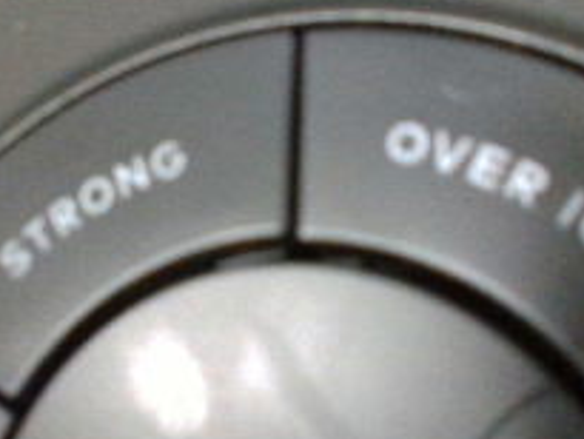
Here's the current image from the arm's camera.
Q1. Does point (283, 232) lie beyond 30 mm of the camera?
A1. yes

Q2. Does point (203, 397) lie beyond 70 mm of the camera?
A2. no

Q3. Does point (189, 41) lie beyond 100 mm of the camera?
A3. no

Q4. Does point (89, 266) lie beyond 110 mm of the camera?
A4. no

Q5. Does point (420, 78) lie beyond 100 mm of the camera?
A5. no

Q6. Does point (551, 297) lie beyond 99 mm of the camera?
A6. no

